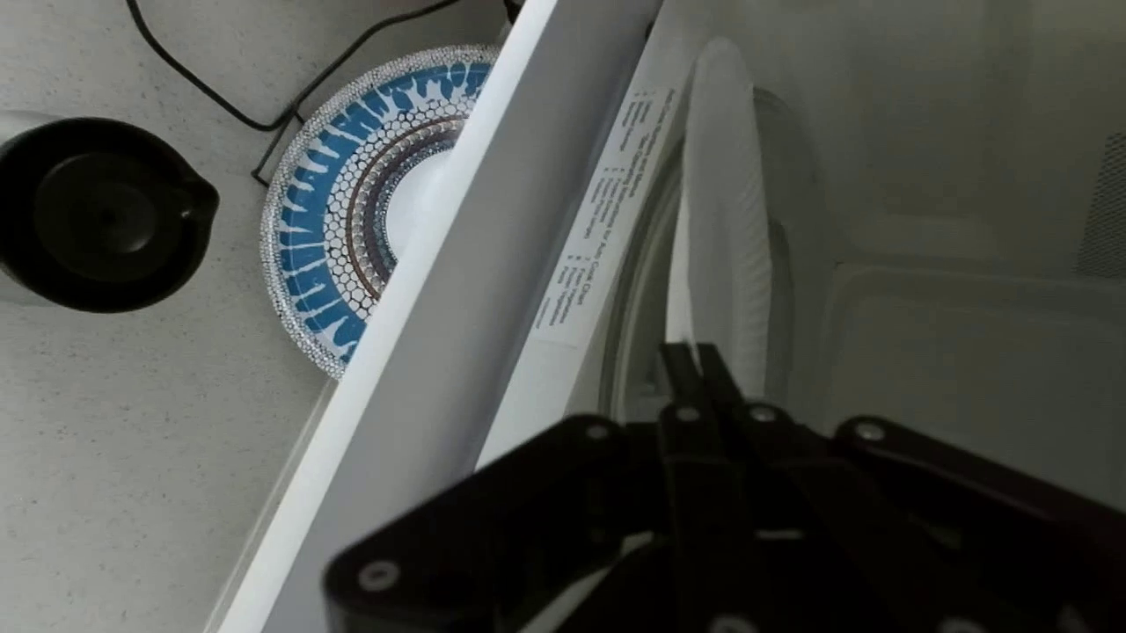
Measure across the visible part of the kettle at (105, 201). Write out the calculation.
Actual size ≈ 12.9 cm
Opposite edges: (97, 311), (112, 121)
Apparent size = sqrt((112 - 97)^2 + (311 - 121)^2) = 191 px
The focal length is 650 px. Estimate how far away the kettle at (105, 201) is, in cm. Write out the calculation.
Distance from the camera = focal length * actual size / apparent size = 650 * 12.9 / 191 = 43.9 cm
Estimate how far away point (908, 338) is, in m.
0.492
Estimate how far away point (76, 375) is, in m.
0.585
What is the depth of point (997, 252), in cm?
44.1
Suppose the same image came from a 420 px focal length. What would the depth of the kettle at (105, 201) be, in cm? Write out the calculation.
Distance from the camera = focal length * actual size / apparent size = 420 * 12.9 / 191 = 28.4 cm
